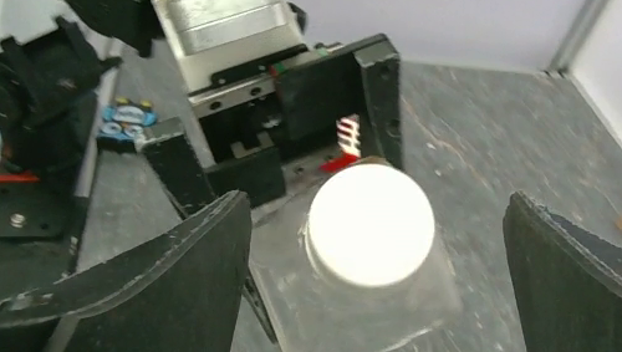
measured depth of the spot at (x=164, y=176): 0.250m
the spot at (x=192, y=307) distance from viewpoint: 0.109m
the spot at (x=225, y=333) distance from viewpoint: 0.132m
